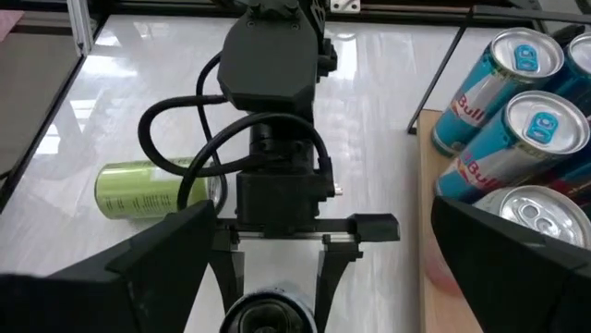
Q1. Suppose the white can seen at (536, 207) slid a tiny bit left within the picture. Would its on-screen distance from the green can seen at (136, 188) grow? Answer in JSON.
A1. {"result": "no"}

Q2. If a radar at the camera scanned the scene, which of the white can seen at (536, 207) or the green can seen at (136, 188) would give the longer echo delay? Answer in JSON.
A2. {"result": "the green can"}

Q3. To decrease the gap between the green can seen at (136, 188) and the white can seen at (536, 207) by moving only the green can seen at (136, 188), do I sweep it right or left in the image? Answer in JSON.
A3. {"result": "right"}

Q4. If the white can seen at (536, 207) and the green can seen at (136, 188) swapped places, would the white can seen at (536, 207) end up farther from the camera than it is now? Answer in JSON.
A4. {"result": "yes"}

